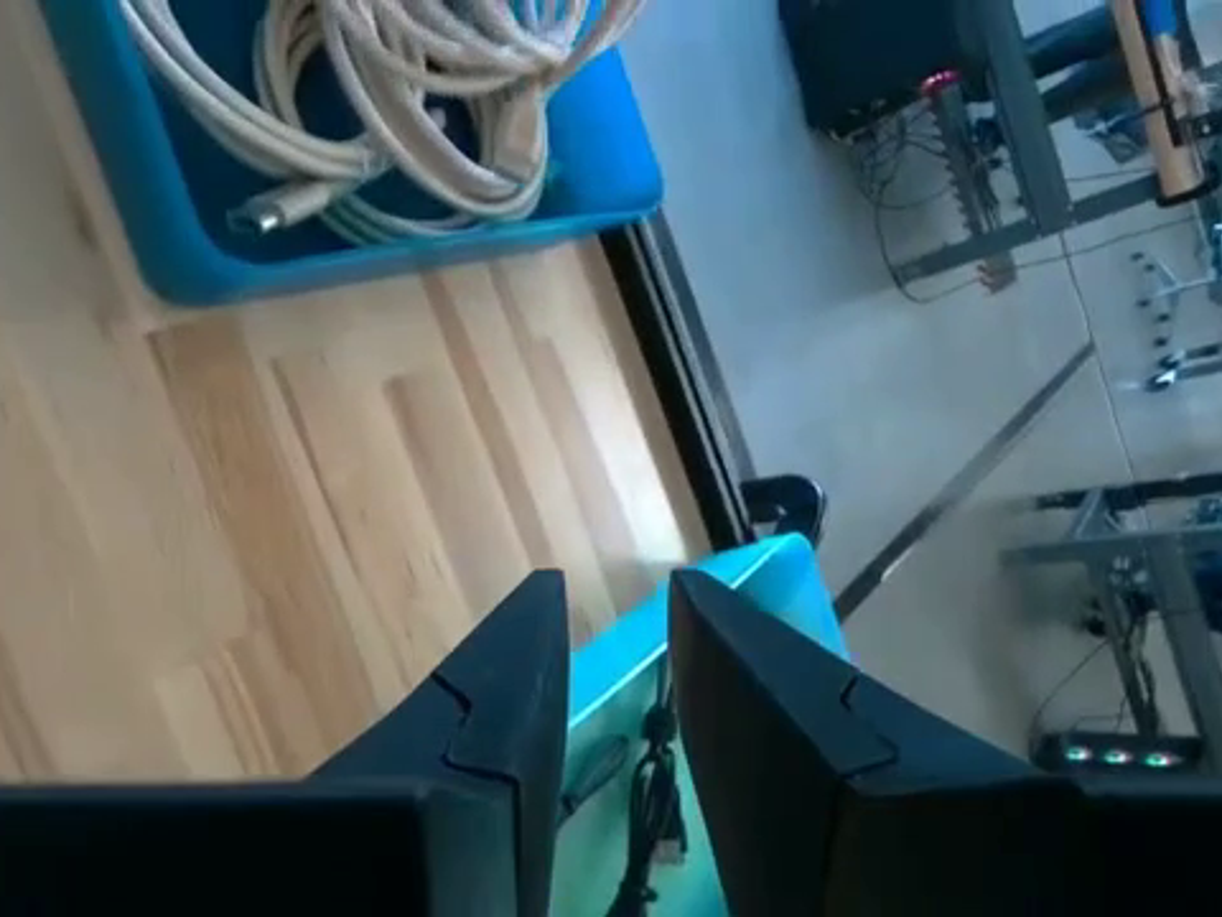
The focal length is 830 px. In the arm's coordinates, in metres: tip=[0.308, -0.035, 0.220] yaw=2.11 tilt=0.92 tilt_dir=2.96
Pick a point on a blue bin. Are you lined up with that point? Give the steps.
Blue bin: pixel (174, 177)
Where the gripper would land, going straight down: (130, 652)
Gap right in the image ≈ -0.025 m (measured in the arm's xy plane; from this camera angle, the point appears right of the landing spot)
Gap up in the image ≈ 0.142 m
Image right, in the arm's axes = (cos(yaw), sin(yaw)) = (cos(2.11), sin(2.11)) = (-0.513, 0.858)
Image up, in the arm's axes = (-sin(yaw), cos(yaw)) = (-0.858, -0.513)
Move = gap right × image right + gap up × image up = -0.025 × (-0.513, 0.858) + 0.142 × (-0.858, -0.513) = (-0.109, -0.094) m
Goal = tip + move = (0.308, -0.035) + (-0.109, -0.094) = (0.199, -0.129) m
Length of the move = √((-0.109)² + (-0.094)²) = 0.144 m
Lined up (within 0.02 m)? 0.144 ≥ 0.02, so no
